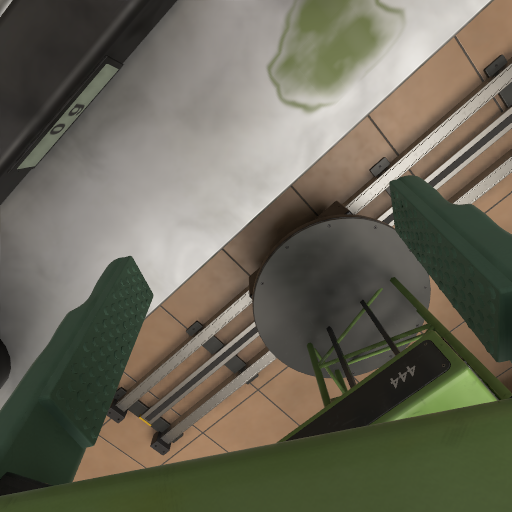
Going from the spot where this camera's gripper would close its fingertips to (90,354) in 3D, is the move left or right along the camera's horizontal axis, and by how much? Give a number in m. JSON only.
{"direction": "left", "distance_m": 0.052}

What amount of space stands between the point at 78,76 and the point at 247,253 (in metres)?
1.007

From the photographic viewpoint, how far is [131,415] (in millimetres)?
1418

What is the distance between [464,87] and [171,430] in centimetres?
154.1

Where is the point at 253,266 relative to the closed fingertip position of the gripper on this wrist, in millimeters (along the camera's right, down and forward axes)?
(-11, 41, 1077)

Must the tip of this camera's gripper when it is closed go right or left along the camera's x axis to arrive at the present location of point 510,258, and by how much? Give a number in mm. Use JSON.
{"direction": "right", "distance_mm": 54}

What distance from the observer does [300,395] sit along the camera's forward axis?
141.1 cm

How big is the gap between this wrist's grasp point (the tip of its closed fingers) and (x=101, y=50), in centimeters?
15.4

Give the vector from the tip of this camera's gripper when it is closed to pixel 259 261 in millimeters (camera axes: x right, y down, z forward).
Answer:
(10, 24, 1072)

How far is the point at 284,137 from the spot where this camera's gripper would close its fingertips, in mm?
149

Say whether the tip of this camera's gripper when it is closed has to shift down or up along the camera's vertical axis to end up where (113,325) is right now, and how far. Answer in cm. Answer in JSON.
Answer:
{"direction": "down", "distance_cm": 2.9}

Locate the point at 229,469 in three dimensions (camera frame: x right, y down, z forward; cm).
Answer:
(-0.3, 2.7, 4.5)

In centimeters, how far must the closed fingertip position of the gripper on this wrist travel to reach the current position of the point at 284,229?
104.4

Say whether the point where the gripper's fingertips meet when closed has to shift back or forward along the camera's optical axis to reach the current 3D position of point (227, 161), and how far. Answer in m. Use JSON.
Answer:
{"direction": "forward", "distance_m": 0.126}

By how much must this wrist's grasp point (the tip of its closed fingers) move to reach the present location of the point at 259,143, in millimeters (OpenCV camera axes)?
(0, -79, 123)

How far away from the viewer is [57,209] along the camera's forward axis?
0.921 feet

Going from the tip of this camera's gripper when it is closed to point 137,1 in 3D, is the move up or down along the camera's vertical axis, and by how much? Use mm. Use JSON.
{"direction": "up", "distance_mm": 133}

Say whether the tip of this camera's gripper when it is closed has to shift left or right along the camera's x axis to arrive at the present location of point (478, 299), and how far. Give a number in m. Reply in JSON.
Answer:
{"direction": "right", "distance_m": 0.049}

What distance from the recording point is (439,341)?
0.431m

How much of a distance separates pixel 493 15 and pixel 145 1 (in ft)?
3.920
